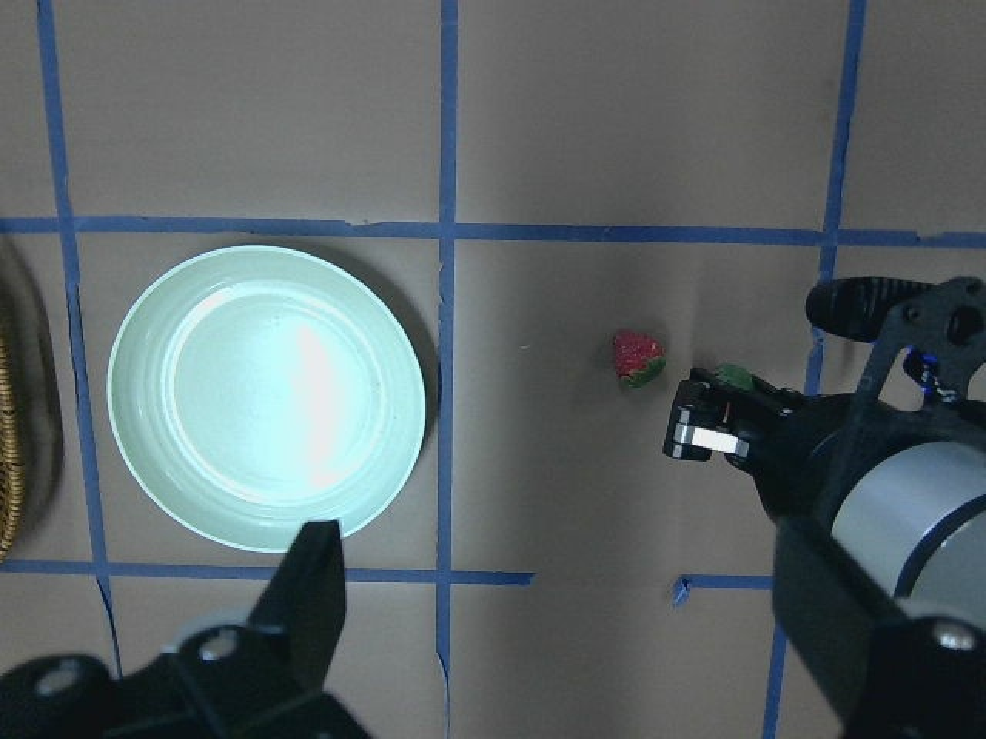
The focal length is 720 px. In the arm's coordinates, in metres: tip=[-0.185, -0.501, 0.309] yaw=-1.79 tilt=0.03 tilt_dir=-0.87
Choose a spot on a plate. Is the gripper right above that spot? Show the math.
Plate: pixel (265, 388)
Where the gripper would land: (526, 339)
Offset right in the image ≈ -0.170 m
Offset up in the image ≈ -0.030 m
Image right, in the arm's axes = (cos(yaw), sin(yaw)) = (cos(-1.79), sin(-1.79)) = (-0.217, -0.976)
Image up, in the arm's axes = (-sin(yaw), cos(yaw)) = (0.976, -0.217)
Move = offset right × image right + offset up × image up = -0.170 × (-0.217, -0.976) + (-0.030) × (0.976, -0.217) = (0.008, 0.172) m
Target = tip + move = (-0.185, -0.501) + (0.008, 0.172) = (-0.177, -0.329) m
Distance to move = √(0.008² + 0.172²) = 0.172 m
Lined up (within 0.02 m)? 0.172 ≥ 0.02, so no
